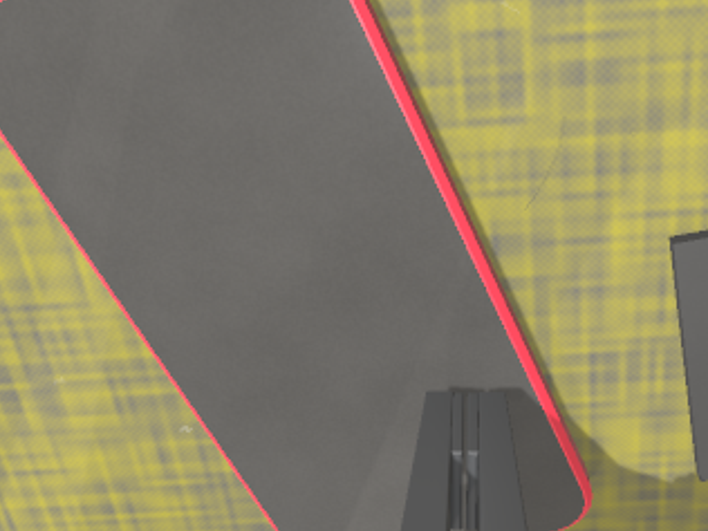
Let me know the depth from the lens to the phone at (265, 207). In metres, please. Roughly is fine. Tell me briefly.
The depth of the phone at (265, 207) is 0.14 m.

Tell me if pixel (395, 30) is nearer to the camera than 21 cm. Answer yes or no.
Yes.

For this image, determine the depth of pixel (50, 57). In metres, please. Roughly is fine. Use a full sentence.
From where the picture was taken, pixel (50, 57) is about 0.13 m away.

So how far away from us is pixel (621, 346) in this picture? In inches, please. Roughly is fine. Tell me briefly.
Measured from the camera, pixel (621, 346) is 6 in away.

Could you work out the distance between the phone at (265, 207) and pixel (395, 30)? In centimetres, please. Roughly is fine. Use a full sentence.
The straight-line distance between the phone at (265, 207) and pixel (395, 30) is 4 cm.

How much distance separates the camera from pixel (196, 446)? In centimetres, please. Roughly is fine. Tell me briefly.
The camera sees pixel (196, 446) at a depth of 18 cm.

